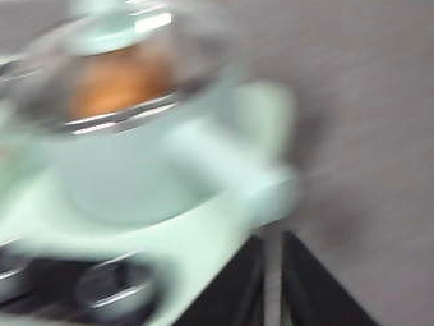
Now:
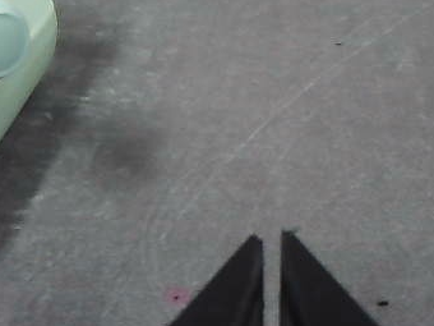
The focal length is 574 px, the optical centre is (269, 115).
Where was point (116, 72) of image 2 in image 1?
[332, 148]
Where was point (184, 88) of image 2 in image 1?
[392, 165]
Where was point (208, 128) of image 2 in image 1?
[415, 207]
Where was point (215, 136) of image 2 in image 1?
[421, 215]
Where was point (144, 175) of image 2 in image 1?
[367, 252]
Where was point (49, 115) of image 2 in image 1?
hidden
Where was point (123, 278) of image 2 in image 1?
out of view
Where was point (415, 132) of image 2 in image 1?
out of view
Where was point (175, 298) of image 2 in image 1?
out of view
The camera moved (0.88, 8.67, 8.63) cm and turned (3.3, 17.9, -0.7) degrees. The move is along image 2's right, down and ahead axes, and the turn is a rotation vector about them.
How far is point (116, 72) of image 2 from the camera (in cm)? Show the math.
Same point in image 1: (332, 148)
Lens distortion: small
Corrected for the turn = (332, 148) rotated by (-3.3, -17.9, 0.7) degrees = (150, 182)
Shift in y = 182 - 72 = 110 px
Pixels from centre = 182 - 115 = 67 px
Depth = (focal length * move down - pixels from centre * move ahead) / shift = (574 * 8.67 - 67 * 8.63) / 110 = (4976.58 - 578.21) / 110 = 4398.37 / 110 = 40.0 cm
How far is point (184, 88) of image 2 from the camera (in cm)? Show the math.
Same point in image 1: (392, 165)
Lens distortion: small
Corrected for the turn = (392, 165) rotated by (-3.3, -17.9, 0.7) degrees = (210, 198)
Shift in y = 198 - 88 = 110 px
Pixels from centre = 198 - 115 = 83 px
Depth = (focal length * move down - pixels from centre * move ahead) / shift = (574 * 8.67 - 83 * 8.63) / 110 = (4976.58 - 716.29) / 110 = 4260.29 / 110 = 38.7 cm
